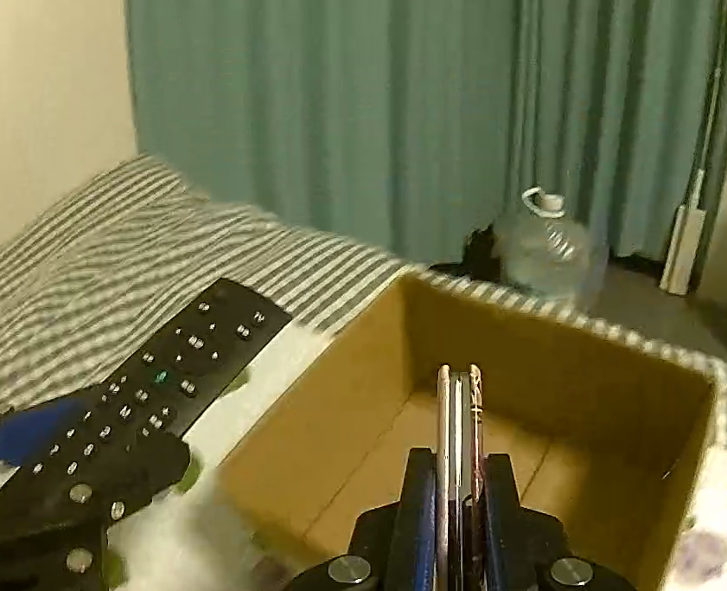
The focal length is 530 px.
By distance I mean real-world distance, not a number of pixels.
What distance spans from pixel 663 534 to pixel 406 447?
0.193m

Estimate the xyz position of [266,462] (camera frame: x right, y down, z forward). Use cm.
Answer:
(-5.7, 9.2, 28.9)

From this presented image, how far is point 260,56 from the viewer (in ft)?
3.931

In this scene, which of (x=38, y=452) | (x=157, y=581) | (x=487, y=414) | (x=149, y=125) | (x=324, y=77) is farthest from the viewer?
(x=324, y=77)

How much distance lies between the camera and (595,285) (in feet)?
5.666

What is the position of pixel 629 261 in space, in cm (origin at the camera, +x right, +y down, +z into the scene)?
(111.6, -15.5, 205.7)

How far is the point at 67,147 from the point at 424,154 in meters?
1.191

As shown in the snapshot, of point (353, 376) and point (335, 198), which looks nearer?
point (353, 376)

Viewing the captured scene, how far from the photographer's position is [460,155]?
191.6 cm

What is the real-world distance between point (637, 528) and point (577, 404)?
0.096 m

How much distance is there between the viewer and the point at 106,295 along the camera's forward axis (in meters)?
0.590

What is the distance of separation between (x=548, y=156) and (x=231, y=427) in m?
2.047

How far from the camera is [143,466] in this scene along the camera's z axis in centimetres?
15.3

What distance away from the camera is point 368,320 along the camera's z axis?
340 millimetres

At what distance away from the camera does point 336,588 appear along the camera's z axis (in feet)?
0.240

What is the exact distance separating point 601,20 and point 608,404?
1.987 meters

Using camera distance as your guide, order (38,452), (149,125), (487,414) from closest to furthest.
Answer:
(38,452), (487,414), (149,125)

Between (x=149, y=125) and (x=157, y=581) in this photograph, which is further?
(x=149, y=125)

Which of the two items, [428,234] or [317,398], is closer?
[317,398]

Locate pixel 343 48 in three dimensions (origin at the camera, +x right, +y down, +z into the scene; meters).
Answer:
(-0.075, -0.669, 1.345)

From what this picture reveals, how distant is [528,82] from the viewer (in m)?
2.009

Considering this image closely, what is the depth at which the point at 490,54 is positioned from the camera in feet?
6.195

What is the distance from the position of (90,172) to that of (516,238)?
3.912ft
